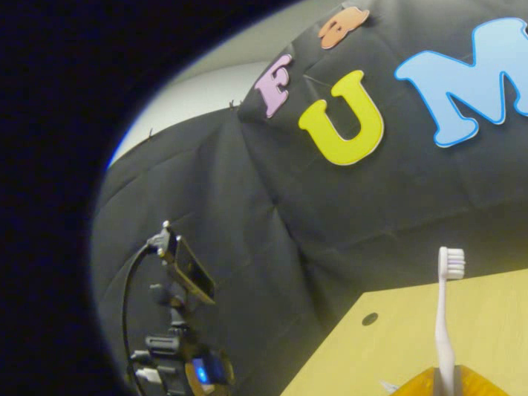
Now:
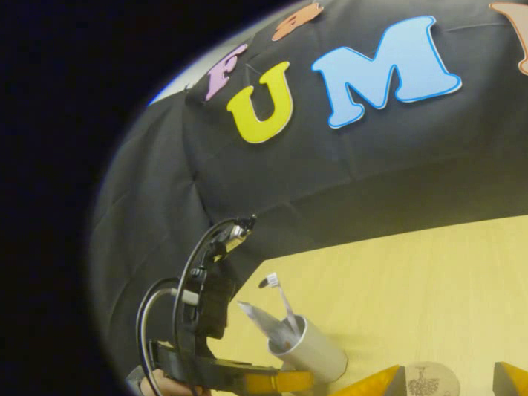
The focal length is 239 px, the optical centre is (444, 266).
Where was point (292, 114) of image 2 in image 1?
[385, 131]
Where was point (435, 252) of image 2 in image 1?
out of view
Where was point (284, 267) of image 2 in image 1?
[393, 304]
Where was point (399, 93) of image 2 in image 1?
[518, 106]
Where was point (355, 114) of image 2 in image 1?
[468, 130]
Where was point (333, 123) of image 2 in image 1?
[441, 141]
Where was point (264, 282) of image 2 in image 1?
[368, 319]
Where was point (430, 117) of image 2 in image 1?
out of view
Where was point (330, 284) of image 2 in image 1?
[461, 329]
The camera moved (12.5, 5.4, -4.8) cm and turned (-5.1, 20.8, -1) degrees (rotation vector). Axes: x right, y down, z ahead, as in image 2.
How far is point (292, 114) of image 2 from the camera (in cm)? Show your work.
In image 1: (385, 131)
Lens distortion: too large to triangulate
Estimated depth ≈ 44.3 cm
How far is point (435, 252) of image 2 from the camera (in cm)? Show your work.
In image 1: out of view, so can't triangulate
Estimated depth ≈ 52.9 cm
